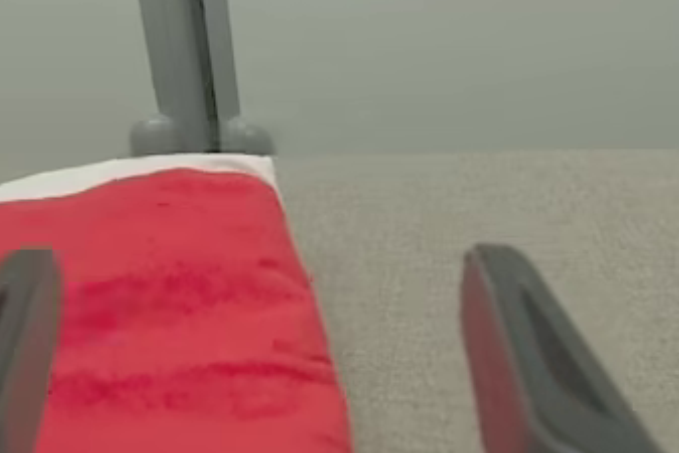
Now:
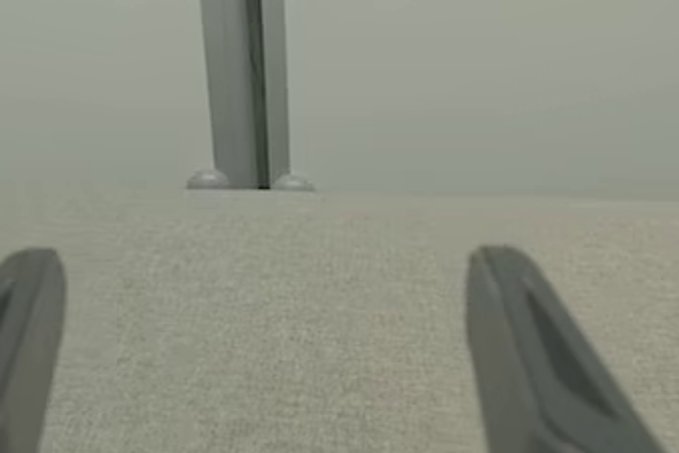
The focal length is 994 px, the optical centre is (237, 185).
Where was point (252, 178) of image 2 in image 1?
[201, 120]
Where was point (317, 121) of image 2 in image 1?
[265, 56]
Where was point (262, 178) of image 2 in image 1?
[211, 120]
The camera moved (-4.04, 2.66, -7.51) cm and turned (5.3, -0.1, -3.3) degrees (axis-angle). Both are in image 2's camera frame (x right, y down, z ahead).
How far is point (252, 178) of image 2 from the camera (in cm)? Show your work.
Match in image 1: (201, 120)
Lens distortion: small
With the camera's turn undone = (201, 120) rotated by (-5.3, 0.1, 3.3) degrees = (204, 210)
Disparity in x = 204 - 252 = -48 px
Pixels from centre = 204 - 237 = -33 px
Depth = (focal length * move right - pixels from centre * move ahead) / disparity = (994 * (-4.04) - (-33) * (-7.51)) / (-48) = (-4015.76 - 247.83) / (-48) = -4263.59 / (-48) = 88.8 cm
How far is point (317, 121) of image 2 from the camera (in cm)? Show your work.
Match in image 1: (265, 56)
Lens distortion: small
With the camera's turn undone = (265, 56) rotated by (-5.3, 0.1, 3.3) degrees = (271, 150)
Disparity in x = 271 - 317 = -46 px
Pixels from centre = 271 - 237 = 34 px
Depth = (focal length * move right - pixels from centre * move ahead) / disparity = (994 * (-4.04) - 34 * (-7.51)) / (-46) = (-4015.76 - (-255.34)) / (-46) = -3760.42 / (-46) = 81.7 cm
